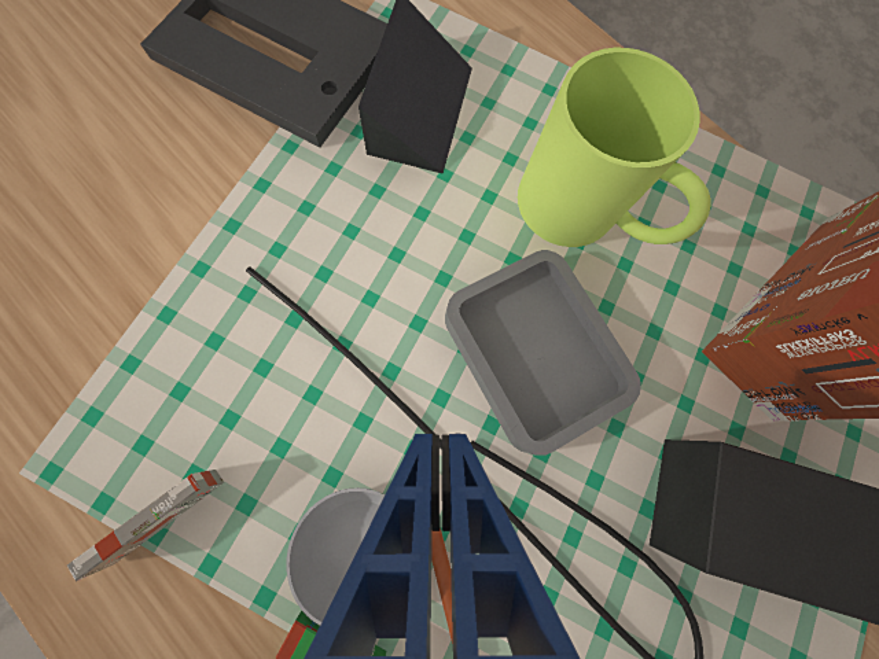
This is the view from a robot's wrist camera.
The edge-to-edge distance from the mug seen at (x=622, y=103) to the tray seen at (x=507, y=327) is 1.7 centimetres.
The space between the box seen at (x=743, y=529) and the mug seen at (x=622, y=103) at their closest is 11.5 centimetres.
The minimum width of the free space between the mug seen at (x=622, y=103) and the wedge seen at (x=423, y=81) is 5.5 centimetres.
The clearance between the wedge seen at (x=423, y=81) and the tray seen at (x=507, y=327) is 8.7 centimetres.
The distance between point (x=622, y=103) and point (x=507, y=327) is 15.1 centimetres.
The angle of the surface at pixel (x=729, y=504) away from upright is 90°.
